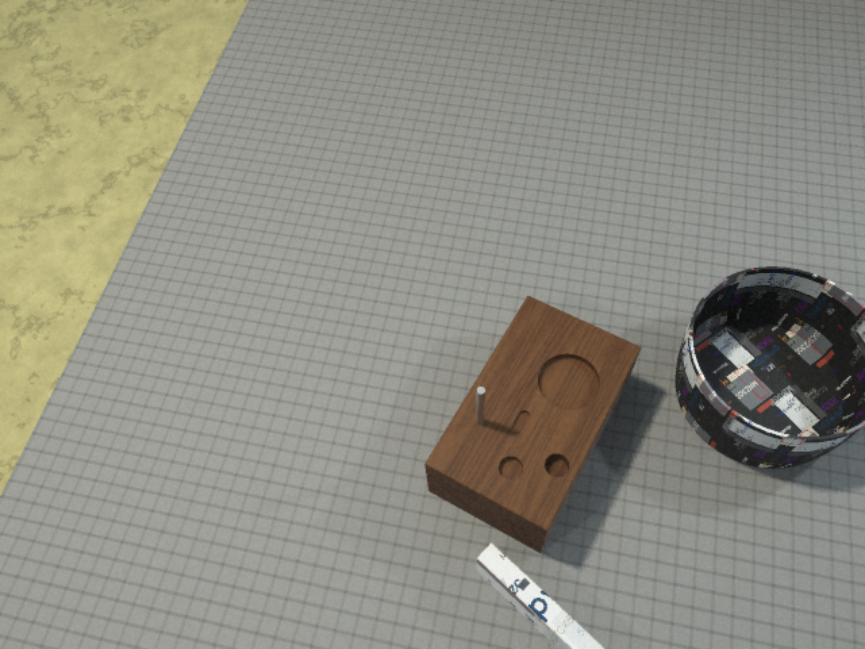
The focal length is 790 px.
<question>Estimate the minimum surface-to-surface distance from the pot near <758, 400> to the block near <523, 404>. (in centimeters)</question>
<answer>3.4 cm</answer>
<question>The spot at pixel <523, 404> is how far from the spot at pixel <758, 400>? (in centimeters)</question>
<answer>20.8 cm</answer>
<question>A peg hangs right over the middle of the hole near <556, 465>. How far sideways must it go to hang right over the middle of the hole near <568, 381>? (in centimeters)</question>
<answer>6.8 cm</answer>
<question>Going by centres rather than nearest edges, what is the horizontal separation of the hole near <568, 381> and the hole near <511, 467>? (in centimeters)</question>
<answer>8.2 cm</answer>
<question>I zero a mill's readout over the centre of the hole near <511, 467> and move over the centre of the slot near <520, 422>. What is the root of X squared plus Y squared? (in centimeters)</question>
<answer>3.6 cm</answer>
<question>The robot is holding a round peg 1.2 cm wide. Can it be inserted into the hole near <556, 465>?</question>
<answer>yes</answer>
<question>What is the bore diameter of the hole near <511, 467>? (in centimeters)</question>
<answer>1.8 cm</answer>
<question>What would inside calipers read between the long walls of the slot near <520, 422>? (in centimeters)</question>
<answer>0.9 cm</answer>
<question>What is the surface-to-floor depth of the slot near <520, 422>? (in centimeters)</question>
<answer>0.3 cm</answer>
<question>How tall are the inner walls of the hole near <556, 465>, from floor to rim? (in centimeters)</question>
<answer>1.0 cm</answer>
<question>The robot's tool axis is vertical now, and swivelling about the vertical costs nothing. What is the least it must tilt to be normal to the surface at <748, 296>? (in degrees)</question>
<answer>86 degrees</answer>
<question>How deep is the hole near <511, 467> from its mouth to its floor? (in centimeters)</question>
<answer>0.6 cm</answer>
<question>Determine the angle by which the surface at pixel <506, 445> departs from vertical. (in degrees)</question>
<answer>90 degrees</answer>
